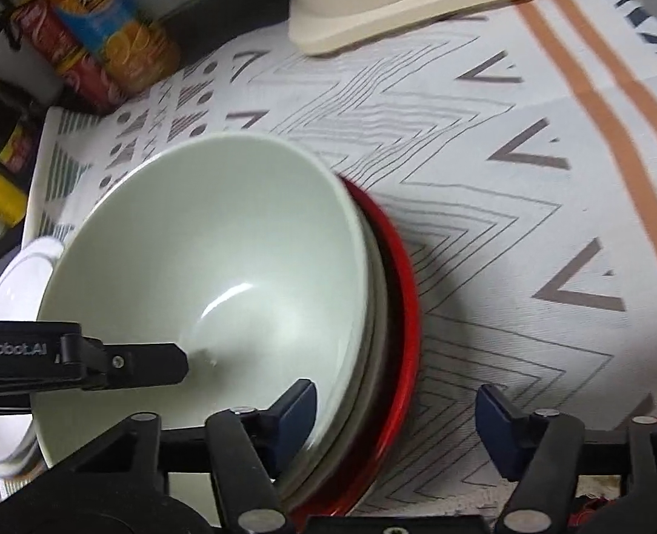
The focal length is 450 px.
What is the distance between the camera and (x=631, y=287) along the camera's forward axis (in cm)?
17.6

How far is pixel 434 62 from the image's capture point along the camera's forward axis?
29.0 centimetres

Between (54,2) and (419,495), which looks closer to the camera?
(419,495)

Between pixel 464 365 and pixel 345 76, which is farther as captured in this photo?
pixel 345 76

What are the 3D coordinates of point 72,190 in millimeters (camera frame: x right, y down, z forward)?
(-289, -86, 441)

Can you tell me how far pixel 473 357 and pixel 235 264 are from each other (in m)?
0.115

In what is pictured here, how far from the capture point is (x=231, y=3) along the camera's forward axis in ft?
1.461

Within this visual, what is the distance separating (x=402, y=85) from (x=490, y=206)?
121mm

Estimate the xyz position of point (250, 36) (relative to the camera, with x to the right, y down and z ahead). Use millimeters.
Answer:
(-85, -230, 408)

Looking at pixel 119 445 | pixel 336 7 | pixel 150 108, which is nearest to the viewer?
pixel 119 445

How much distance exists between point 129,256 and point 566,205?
21.1 centimetres

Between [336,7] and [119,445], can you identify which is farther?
[336,7]

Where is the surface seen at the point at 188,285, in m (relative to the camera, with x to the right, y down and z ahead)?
(-0.064, 0.008, 0.198)

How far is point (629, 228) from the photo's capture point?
0.612ft

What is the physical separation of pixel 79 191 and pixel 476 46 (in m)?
0.406

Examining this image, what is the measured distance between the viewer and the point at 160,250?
0.190 meters

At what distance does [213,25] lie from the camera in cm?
45.1

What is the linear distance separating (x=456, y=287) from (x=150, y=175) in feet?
0.489

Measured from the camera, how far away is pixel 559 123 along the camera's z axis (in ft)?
0.743

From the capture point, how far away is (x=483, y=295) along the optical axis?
0.206 meters

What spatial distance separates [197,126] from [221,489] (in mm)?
364

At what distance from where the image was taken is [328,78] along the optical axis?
0.332m

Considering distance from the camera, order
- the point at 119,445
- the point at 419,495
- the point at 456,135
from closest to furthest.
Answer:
the point at 119,445 → the point at 419,495 → the point at 456,135
